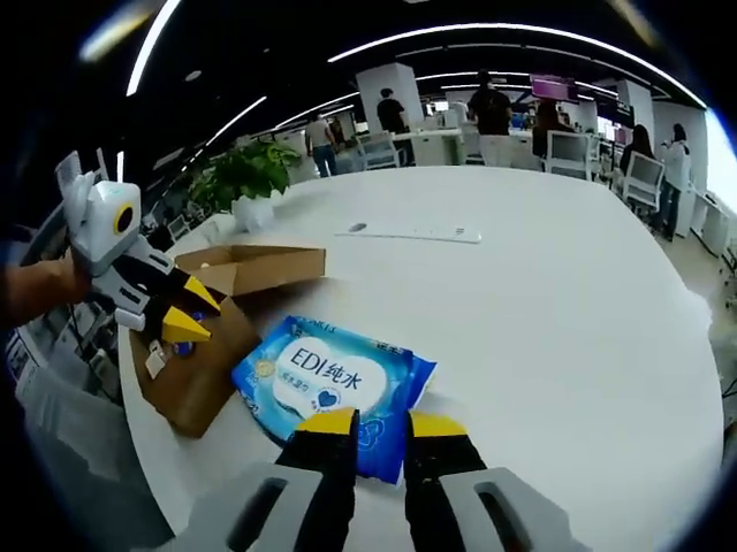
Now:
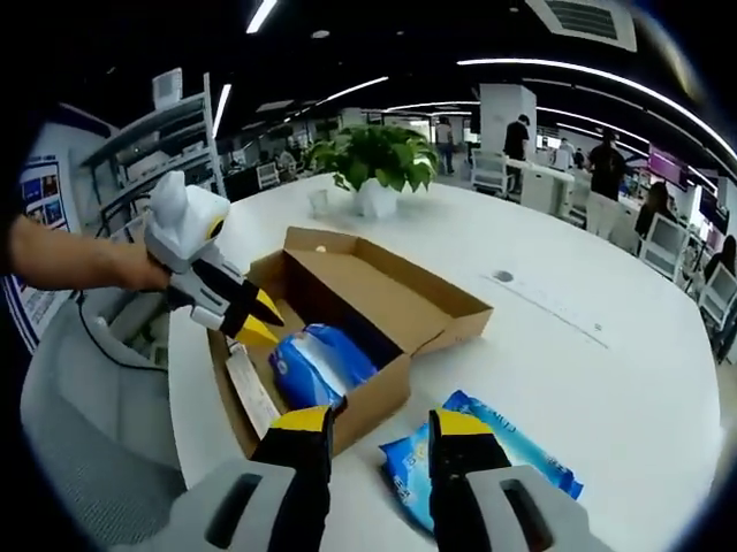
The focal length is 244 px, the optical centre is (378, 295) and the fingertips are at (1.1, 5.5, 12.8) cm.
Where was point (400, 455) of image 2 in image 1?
[242, 375]
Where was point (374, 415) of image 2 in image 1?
[231, 356]
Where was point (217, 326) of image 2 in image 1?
[139, 327]
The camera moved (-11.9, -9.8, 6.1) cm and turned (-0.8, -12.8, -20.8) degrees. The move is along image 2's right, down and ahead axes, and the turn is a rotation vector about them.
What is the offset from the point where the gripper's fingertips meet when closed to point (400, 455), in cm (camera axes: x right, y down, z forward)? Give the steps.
Match in image 1: (242, 375)
Lens distortion: too large to triangulate
Estimated depth ≈ 16.4 cm
Right of the camera ≈ 1.7 cm
Down from the camera ≈ 12.8 cm
Offset = (right, down, depth) − fingertips = (1.7, 12.8, 16.4) − (1.1, 5.5, 12.8) = (0.6, 7.3, 3.6) cm
Between the fingers? no
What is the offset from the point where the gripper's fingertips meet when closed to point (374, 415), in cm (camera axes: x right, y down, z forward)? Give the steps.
Match in image 1: (231, 356)
Lens distortion: too large to triangulate
Estimated depth ≈ 20.5 cm
Right of the camera ≈ -0.4 cm
Down from the camera ≈ 11.1 cm
Offset = (right, down, depth) − fingertips = (-0.4, 11.1, 20.5) − (1.1, 5.5, 12.8) = (-1.5, 5.6, 7.7) cm
Between the fingers? no
